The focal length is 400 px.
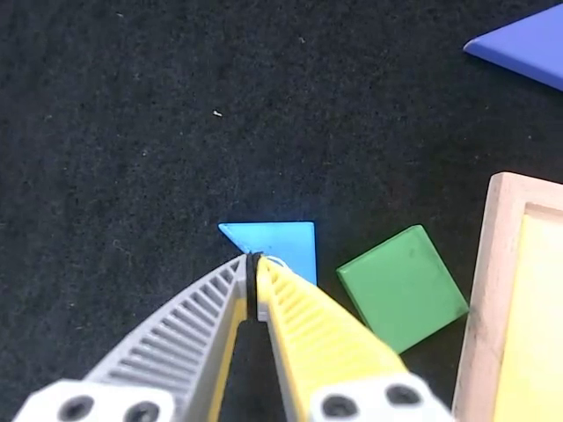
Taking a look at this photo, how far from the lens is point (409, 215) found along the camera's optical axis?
15.2 centimetres

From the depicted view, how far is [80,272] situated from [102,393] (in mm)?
79

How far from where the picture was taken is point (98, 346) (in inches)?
5.48

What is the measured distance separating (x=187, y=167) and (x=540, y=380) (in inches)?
5.95

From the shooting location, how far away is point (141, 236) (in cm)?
14.5

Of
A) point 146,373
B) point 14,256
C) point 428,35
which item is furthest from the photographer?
point 428,35

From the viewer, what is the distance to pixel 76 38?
0.504 feet

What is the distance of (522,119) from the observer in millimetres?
160

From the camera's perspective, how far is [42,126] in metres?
0.149

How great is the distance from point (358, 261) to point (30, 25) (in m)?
0.153

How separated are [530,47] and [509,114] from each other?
0.088ft

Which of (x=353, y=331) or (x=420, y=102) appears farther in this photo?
(x=420, y=102)

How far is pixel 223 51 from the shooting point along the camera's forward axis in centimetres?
15.6

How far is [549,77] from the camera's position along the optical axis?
0.516 ft

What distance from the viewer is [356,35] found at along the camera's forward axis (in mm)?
161

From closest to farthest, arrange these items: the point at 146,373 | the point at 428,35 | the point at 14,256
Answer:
the point at 146,373 → the point at 14,256 → the point at 428,35

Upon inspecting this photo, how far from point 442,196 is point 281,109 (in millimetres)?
71

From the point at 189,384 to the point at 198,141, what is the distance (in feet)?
0.307

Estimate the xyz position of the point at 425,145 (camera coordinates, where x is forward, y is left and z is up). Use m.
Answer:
(0.156, -0.060, 0.024)

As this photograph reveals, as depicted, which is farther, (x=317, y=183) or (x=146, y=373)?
(x=317, y=183)

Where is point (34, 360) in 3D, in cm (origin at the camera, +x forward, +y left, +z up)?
(13.8, 8.2, -5.3)

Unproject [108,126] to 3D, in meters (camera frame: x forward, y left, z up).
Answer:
(0.150, 0.061, 0.030)
